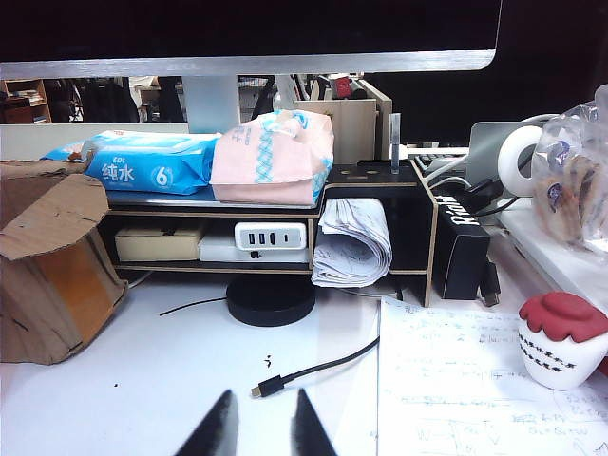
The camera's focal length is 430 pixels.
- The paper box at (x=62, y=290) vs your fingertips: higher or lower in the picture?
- Higher
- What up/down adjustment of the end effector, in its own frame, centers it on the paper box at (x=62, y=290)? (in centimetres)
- 16.0 cm down
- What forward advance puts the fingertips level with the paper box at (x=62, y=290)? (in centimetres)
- 22.3 cm
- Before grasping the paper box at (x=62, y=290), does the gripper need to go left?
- Yep
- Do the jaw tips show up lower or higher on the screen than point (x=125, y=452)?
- Higher
